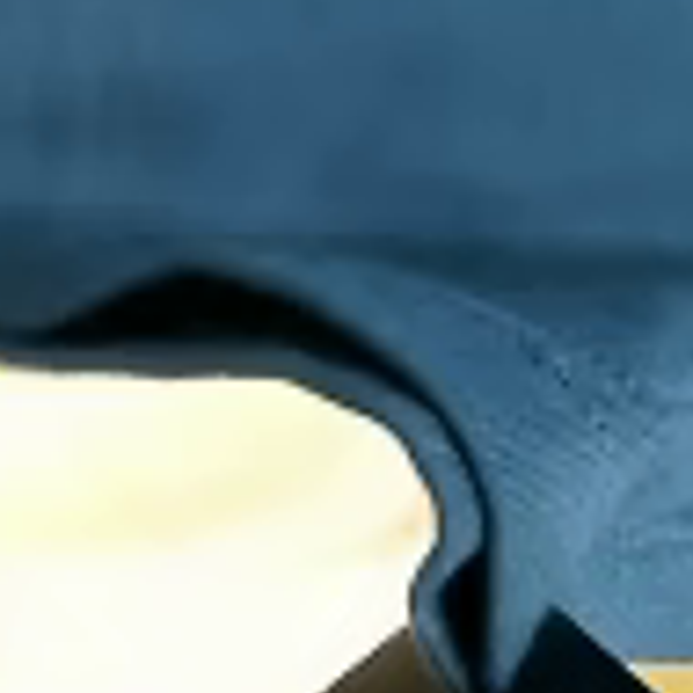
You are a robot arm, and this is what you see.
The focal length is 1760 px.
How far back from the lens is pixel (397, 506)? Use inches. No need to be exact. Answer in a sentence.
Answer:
The camera is 11 inches from pixel (397, 506).
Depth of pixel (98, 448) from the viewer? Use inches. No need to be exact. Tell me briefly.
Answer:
Roughly 10 inches from the viewpoint.
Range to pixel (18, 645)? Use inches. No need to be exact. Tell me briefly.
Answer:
Maybe 10 inches.
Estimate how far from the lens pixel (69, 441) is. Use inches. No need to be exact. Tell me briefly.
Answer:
Depth: 10 inches.
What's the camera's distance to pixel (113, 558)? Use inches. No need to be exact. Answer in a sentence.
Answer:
I'd say 10 inches.
